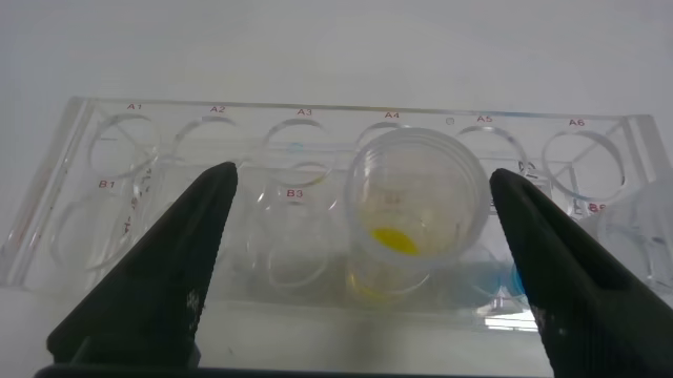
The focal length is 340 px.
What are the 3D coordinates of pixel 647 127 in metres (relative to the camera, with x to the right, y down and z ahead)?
(0.203, -0.042, 0.219)

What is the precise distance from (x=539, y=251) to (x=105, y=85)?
281 mm

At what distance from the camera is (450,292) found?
6.98 inches

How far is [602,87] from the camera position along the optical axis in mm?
232

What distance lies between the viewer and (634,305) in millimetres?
69

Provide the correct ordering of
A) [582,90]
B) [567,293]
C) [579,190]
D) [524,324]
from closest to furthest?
1. [567,293]
2. [524,324]
3. [579,190]
4. [582,90]

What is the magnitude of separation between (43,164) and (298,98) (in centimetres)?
16.9

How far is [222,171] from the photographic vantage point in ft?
0.352

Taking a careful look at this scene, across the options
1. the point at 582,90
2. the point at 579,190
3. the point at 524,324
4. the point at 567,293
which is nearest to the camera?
the point at 567,293

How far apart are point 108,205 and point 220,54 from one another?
13.1 centimetres

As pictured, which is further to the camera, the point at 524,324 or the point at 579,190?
the point at 579,190

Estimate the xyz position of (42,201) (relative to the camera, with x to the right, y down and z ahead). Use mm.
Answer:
(-178, 5, 206)

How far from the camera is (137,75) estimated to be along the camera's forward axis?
24.5 centimetres

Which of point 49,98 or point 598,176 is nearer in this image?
point 598,176

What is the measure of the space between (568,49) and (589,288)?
0.243m

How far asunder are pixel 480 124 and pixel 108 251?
236mm

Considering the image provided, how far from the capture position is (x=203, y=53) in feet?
0.829

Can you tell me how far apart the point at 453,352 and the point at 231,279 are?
0.390 ft

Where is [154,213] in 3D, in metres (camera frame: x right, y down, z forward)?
(-0.106, 0.012, 0.200)

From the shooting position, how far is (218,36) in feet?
0.851

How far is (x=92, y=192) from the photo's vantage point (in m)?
0.207

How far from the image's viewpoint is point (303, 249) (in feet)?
0.607

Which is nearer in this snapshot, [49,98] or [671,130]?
[671,130]
